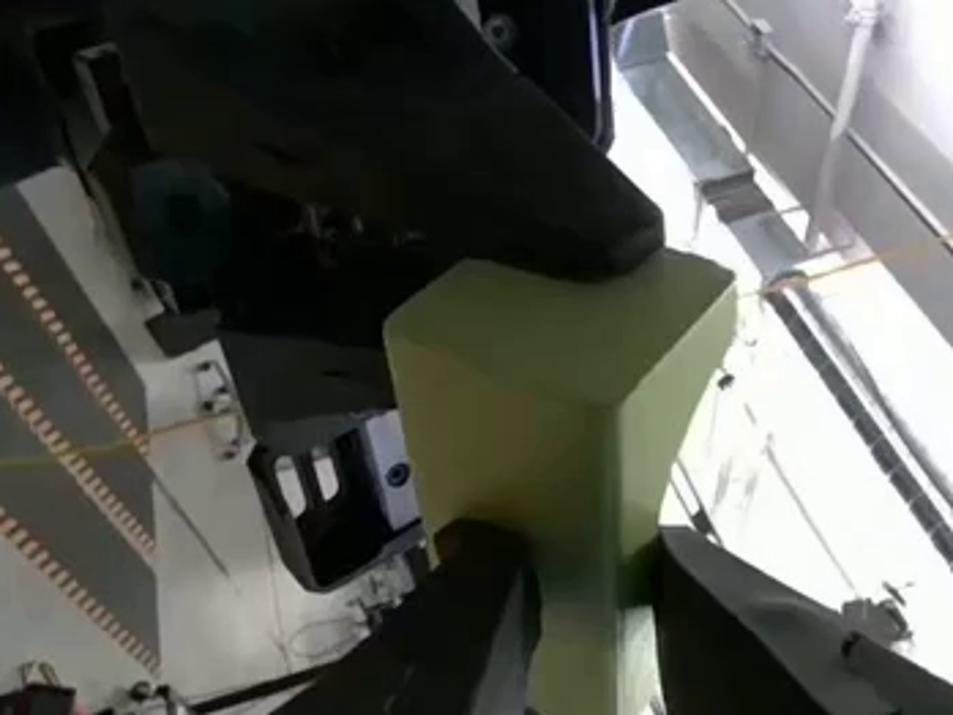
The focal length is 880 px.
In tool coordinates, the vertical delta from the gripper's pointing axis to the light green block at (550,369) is 2.8 cm up.
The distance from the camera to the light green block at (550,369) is 8.8 cm.
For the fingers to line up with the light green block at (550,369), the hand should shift 0.6 cm to the left.
